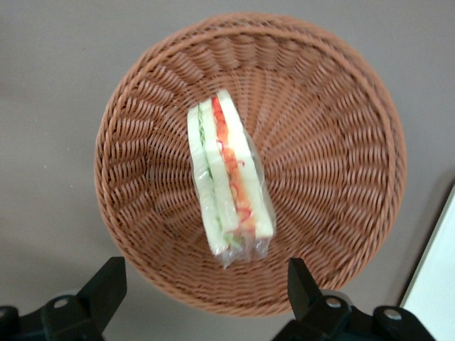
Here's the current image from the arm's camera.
Compared with the fingertips, the plastic-wrapped sandwich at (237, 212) sits off to the side by 18 millimeters to the right.
Projected onto the approach axis, the distance from the fingertips to the plastic-wrapped sandwich comes to 35 millimeters.
Aligning the fingers with the plastic-wrapped sandwich, as seen in the wrist camera, takes a vertical move of 20 millimeters up.
